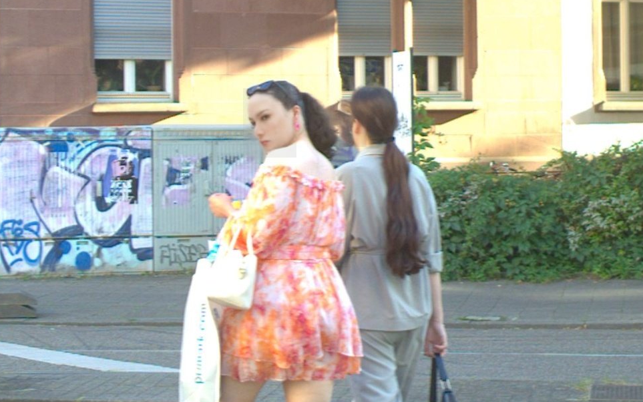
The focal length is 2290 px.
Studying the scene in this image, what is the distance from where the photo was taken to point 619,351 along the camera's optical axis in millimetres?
17169

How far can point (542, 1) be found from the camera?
106 ft

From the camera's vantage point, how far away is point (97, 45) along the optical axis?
29.4 meters

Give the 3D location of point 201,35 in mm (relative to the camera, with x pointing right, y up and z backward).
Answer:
(-1576, 2166, -30098)

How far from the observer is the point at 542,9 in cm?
3237

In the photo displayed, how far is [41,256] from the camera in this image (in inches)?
970

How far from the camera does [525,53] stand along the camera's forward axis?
3230cm

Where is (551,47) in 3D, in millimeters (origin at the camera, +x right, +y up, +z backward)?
(3247, 2170, -32499)

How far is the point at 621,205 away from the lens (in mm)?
23957

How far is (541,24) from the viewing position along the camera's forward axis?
3242cm

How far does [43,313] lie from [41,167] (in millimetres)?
4101

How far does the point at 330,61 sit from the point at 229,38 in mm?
1544

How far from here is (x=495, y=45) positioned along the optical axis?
3214cm

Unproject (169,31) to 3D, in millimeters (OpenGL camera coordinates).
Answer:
(-2000, 2228, -30110)
